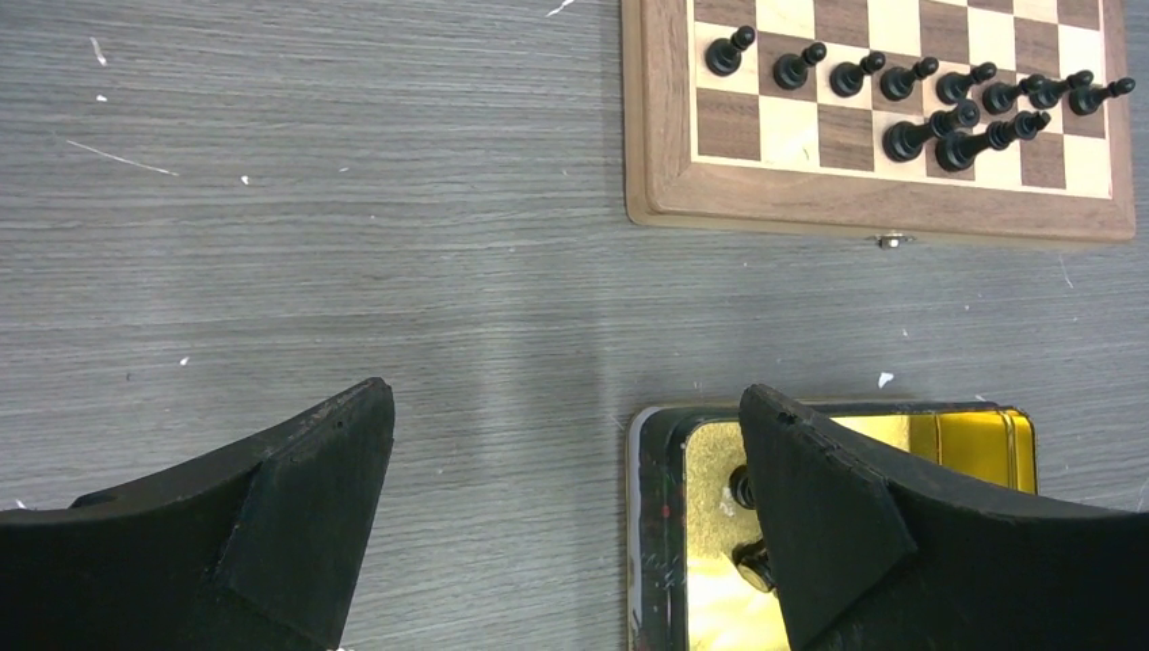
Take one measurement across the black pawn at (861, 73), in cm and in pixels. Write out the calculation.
Physical span ≈ 2.5 cm
Endpoints: (831, 85), (883, 66)
Span in the image = √((883 - 831)² + (85 - 66)²) = 55 px
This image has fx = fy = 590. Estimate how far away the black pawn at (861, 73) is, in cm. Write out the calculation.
Depth = focal length · physical span / span in the image = 590 · 2.5 / 55 = 26.8 cm
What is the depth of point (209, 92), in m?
0.224
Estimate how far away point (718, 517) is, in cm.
26.5
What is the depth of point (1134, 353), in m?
0.345
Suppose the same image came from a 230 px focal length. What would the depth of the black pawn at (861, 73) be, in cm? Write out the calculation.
Depth = focal length · physical span / span in the image = 230 · 2.5 / 55 = 10.5 cm
